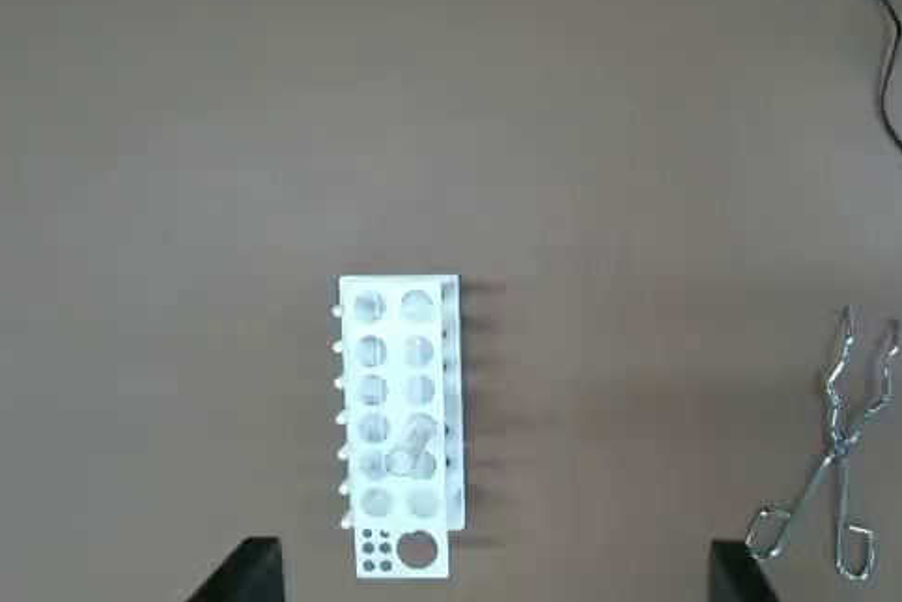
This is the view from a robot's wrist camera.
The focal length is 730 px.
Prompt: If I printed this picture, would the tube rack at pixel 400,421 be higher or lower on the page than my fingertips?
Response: higher

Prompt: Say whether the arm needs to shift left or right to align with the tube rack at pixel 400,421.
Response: left

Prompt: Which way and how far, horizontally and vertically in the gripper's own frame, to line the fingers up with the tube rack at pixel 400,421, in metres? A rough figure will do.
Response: left: 0.10 metres, down: 0.07 metres

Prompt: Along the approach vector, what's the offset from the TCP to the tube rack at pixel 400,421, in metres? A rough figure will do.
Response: ~0.36 metres

